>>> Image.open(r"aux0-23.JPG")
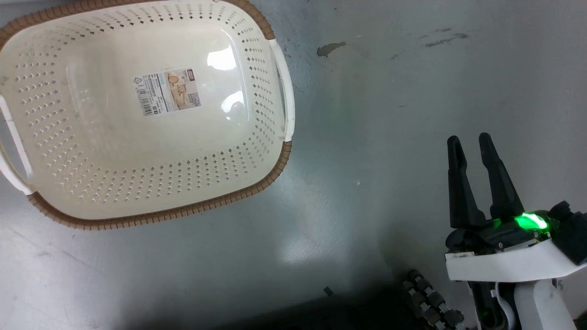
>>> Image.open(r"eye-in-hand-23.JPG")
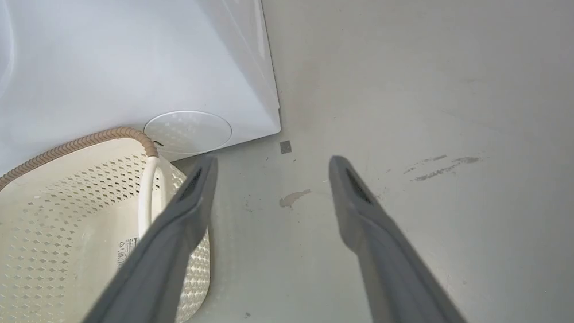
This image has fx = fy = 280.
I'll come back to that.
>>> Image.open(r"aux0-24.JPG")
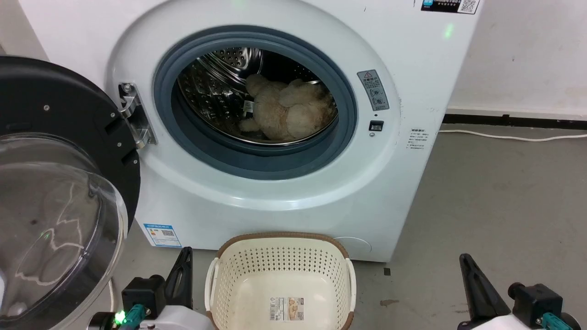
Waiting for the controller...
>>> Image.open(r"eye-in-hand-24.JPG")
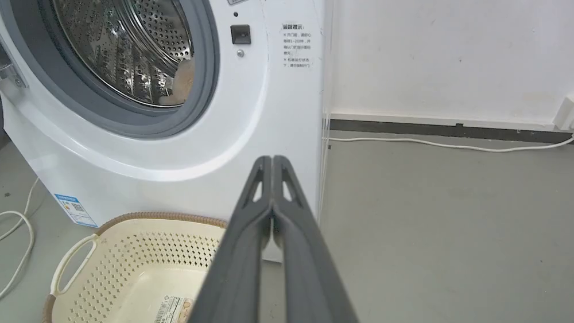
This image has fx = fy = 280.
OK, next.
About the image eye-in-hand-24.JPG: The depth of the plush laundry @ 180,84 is 60.8 centimeters.
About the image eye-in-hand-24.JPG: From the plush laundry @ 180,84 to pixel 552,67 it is 94.9 centimeters.
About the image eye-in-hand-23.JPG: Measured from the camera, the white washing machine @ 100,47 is 21.9 centimeters away.
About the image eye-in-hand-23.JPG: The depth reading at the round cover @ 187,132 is 35.6 centimeters.
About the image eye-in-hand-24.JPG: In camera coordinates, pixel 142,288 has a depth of 57.4 centimeters.
